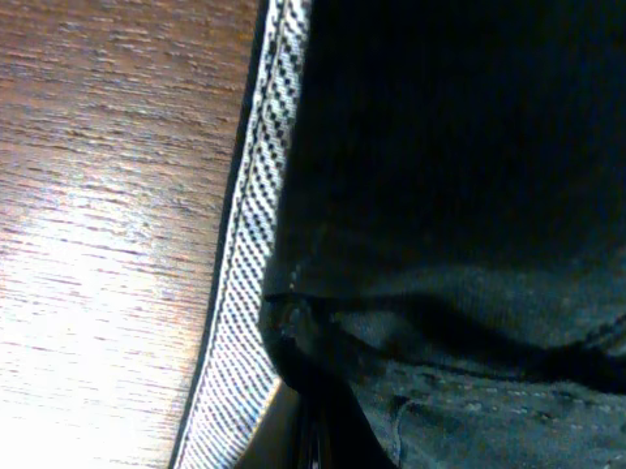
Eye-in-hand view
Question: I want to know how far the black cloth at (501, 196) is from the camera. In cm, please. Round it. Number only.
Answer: 8

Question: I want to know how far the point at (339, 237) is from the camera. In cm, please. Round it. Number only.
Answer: 9

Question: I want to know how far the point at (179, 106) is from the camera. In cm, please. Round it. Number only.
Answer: 7

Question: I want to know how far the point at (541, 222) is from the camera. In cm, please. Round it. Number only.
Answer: 8

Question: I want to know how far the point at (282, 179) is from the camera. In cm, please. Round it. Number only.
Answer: 8

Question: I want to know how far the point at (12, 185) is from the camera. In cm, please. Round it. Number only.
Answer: 8

